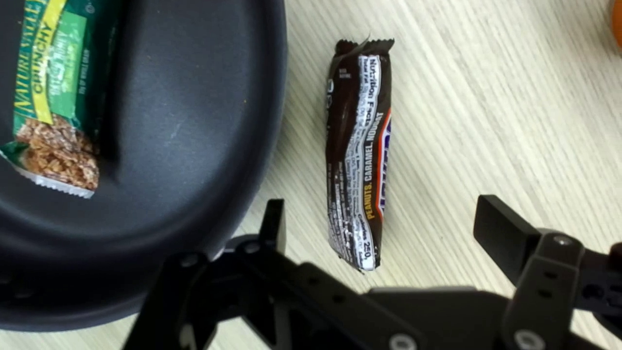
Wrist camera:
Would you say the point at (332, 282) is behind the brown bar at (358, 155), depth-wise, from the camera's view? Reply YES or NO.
NO.

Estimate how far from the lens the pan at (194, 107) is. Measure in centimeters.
The camera is 20.6 centimeters from the pan at (194, 107).

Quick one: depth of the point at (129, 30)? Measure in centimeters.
Depth: 20.0 centimeters.

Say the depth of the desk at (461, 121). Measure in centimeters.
Roughly 19.9 centimeters from the viewpoint.

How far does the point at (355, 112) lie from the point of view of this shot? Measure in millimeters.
176 millimeters or so.

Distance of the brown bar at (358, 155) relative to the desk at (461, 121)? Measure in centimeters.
It comes to 6.4 centimeters.

